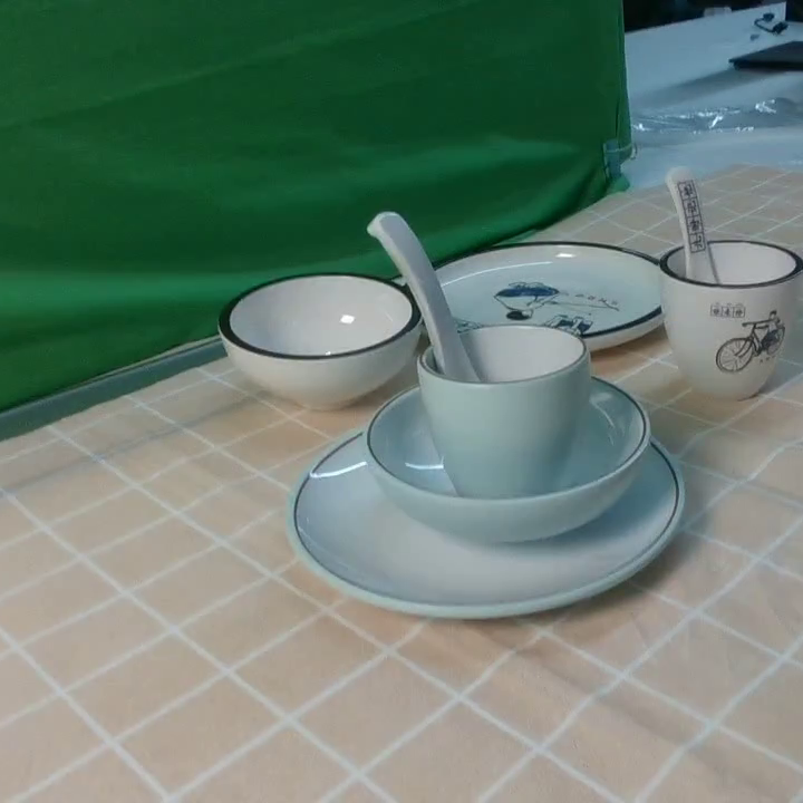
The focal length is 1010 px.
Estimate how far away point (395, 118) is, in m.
0.751
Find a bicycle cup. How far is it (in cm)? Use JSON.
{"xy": [733, 316], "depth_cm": 52.9}
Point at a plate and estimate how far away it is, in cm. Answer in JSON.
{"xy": [421, 572], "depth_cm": 42.6}
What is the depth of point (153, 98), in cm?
62.5
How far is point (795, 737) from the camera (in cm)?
34.6
